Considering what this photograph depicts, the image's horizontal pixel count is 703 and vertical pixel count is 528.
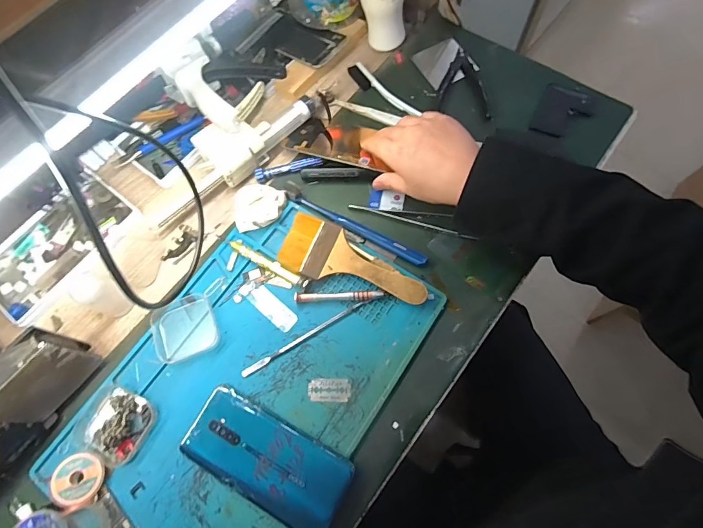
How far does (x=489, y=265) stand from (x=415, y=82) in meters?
0.27

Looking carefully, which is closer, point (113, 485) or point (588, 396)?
point (113, 485)

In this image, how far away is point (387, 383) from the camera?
15.68 inches

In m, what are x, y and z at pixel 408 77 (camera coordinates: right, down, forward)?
(0.077, -0.251, 0.537)

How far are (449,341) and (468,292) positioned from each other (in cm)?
5.9

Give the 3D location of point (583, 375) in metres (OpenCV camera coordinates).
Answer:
(0.658, 0.316, 1.134)

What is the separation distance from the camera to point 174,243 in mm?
473

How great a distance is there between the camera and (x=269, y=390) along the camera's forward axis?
403 mm

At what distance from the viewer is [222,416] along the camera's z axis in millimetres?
390

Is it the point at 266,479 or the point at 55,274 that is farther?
the point at 55,274

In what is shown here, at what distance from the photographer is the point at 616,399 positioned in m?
1.08

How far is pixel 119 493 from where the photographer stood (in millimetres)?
377

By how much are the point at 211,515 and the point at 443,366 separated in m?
0.26

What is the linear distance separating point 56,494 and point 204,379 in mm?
157

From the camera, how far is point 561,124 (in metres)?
0.49

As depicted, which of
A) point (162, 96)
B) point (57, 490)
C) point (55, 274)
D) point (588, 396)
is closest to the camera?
point (57, 490)

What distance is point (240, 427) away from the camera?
0.39m

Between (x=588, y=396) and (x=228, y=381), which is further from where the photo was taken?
(x=588, y=396)

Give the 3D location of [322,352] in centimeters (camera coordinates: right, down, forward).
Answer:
(-3.0, 9.2, 41.3)

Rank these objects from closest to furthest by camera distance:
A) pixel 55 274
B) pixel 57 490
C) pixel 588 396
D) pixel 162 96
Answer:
1. pixel 57 490
2. pixel 55 274
3. pixel 162 96
4. pixel 588 396

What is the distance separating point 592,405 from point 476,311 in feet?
3.11

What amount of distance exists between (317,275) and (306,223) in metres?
0.06

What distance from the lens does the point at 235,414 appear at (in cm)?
39.1
